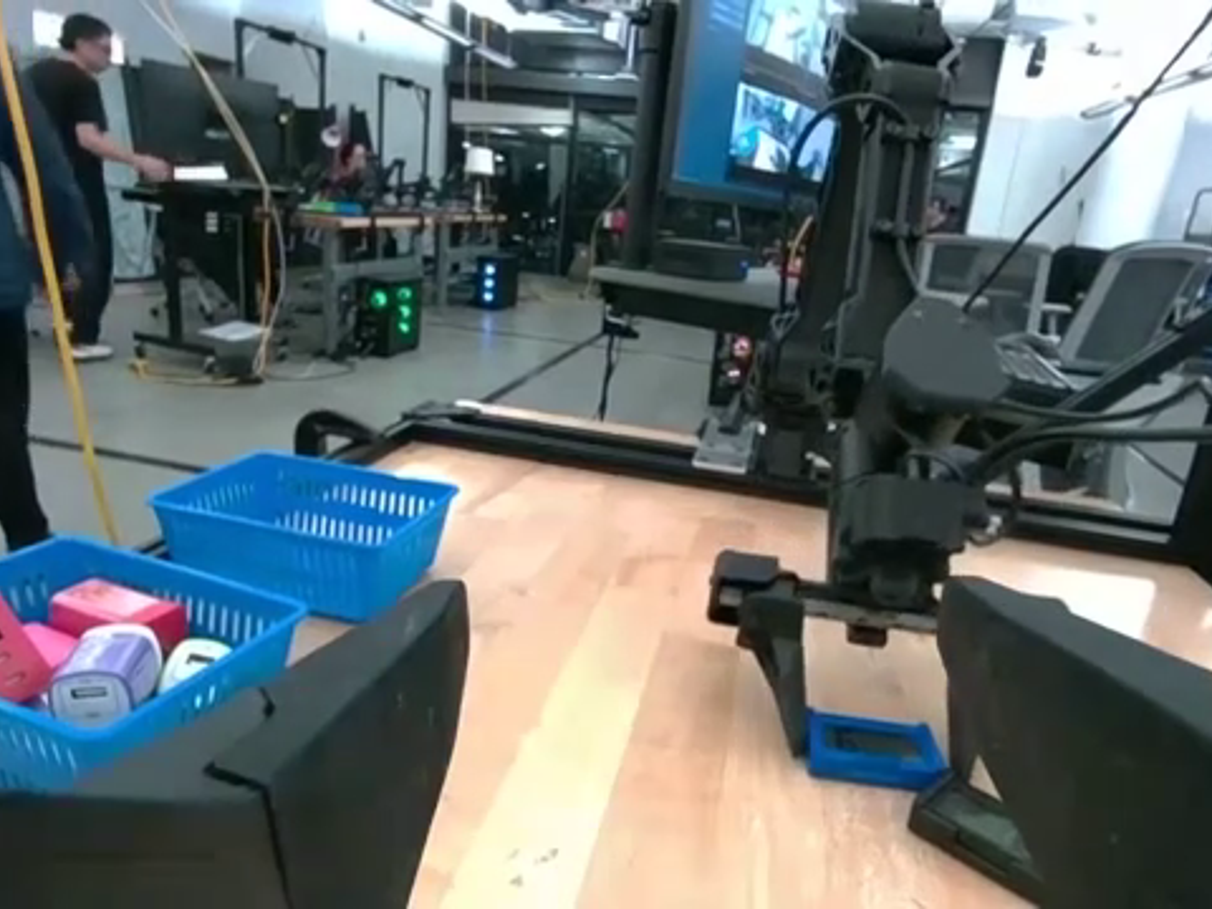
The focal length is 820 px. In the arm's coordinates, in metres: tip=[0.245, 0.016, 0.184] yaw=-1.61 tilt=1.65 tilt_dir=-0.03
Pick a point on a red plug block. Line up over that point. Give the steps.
Red plug block: at (94, 604)
Where the gripper would land: below the image
Gap right in the image ≈ -0.236 m
Gap up in the image ≈ 0.236 m
Image right, in the arm's axes = (cos(yaw), sin(yaw)) = (cos(-1.61), sin(-1.61)) = (-0.039, -0.999)
Image up, in the arm's axes = (-sin(yaw), cos(yaw)) = (0.999, -0.039)
Move = gap right · image right + gap up · image up = -0.236 · (-0.039, -0.999) + 0.236 · (0.999, -0.039) = (0.245, 0.227) m
New position = tip + move = (0.245, 0.016) + (0.245, 0.227) = (0.490, 0.243) m
Length of the move = √(0.245² + 0.227²) = 0.334 m
Lined up before moving (within 0.02 m)? 0.334 ≥ 0.02, so no
